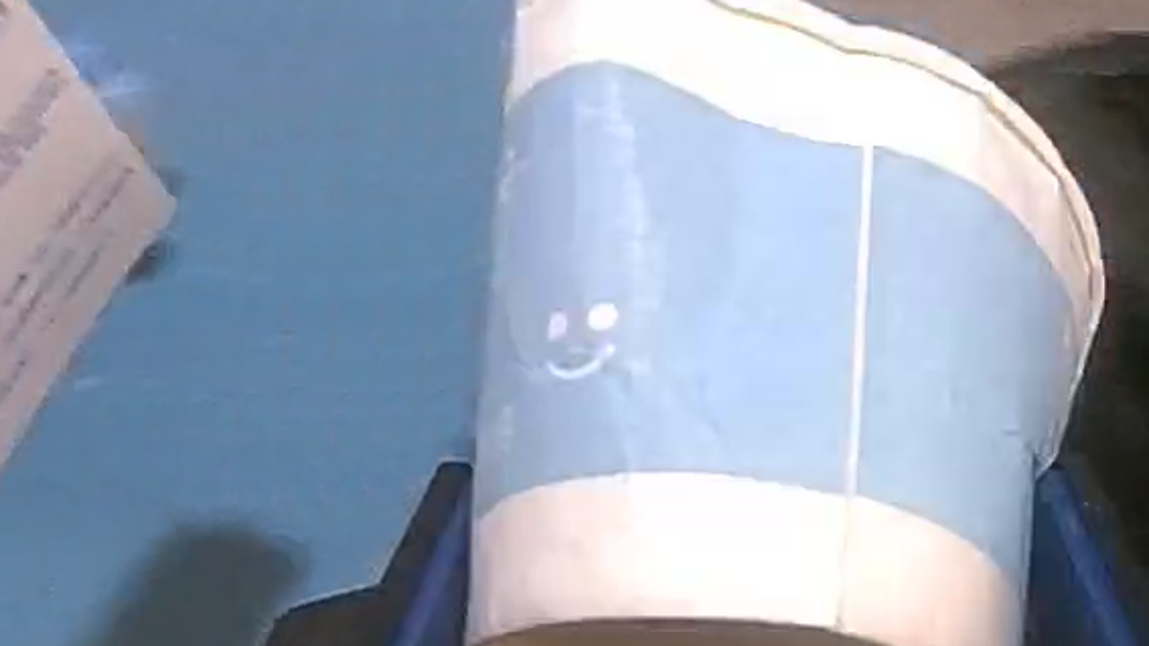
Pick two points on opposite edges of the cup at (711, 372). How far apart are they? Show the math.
Real size ≈ 5.7 cm
Opposite edges: (485, 327), (1063, 444)
Size in the image = sqrt((1063 - 485)^2 + (444 - 327)^2) = 590 px
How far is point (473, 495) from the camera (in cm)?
10.8
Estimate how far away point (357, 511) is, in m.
0.278
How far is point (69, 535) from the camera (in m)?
0.276
